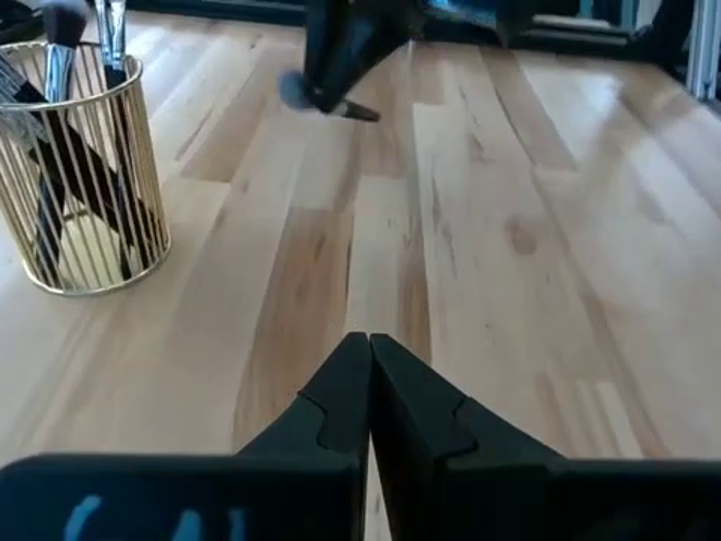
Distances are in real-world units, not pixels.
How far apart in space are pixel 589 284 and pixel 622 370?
2.48 inches

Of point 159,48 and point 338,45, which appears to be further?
point 159,48

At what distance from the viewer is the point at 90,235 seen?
232mm

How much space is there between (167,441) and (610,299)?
243 mm

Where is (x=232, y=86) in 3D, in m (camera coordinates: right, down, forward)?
(-0.122, -0.175, 0.457)

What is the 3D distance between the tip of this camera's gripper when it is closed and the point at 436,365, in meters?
0.13

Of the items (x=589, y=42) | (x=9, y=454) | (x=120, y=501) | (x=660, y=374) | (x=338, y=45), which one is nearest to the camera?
(x=120, y=501)

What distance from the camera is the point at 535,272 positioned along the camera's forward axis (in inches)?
11.57

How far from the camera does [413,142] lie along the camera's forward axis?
40.7 centimetres

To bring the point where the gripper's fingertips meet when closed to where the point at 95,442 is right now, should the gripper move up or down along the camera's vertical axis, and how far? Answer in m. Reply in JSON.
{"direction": "down", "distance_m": 0.047}

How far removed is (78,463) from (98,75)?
0.25 m

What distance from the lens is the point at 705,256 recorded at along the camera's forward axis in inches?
12.86

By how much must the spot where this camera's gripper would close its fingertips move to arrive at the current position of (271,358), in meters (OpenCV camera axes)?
(-0.045, 0.021, 0.115)

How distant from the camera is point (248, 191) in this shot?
0.33m

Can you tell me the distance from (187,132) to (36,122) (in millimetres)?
200

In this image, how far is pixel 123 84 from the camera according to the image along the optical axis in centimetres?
20.6

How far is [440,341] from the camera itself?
24.4cm

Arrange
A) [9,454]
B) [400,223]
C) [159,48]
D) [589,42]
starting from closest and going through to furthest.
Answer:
1. [9,454]
2. [400,223]
3. [159,48]
4. [589,42]

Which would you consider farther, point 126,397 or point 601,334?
point 601,334

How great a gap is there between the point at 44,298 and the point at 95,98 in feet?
0.35

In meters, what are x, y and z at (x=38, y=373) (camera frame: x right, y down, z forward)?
(-0.140, 0.045, 0.202)

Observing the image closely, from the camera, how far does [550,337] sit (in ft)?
0.84

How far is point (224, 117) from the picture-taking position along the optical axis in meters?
0.41

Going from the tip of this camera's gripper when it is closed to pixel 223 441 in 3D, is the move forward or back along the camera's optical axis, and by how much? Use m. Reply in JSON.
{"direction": "forward", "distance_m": 0.081}

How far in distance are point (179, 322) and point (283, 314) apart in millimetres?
51

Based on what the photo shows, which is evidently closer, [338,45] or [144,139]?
[144,139]

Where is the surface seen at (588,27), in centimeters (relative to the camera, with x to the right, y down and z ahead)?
(28.9, -30.9, 63.8)
